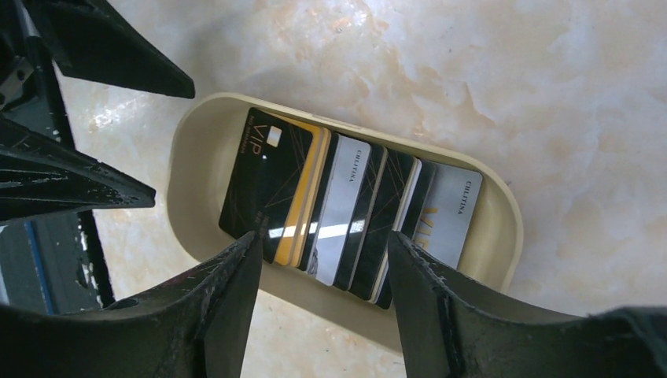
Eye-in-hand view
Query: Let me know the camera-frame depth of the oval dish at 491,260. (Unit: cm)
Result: 18.3 centimeters
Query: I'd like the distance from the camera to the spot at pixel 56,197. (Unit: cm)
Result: 15.6 centimeters
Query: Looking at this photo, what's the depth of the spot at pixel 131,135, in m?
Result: 0.263 meters
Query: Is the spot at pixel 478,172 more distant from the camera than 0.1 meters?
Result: yes
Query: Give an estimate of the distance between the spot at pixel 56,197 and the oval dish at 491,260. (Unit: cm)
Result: 21.9 centimeters
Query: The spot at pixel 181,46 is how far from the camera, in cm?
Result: 23.9 centimeters
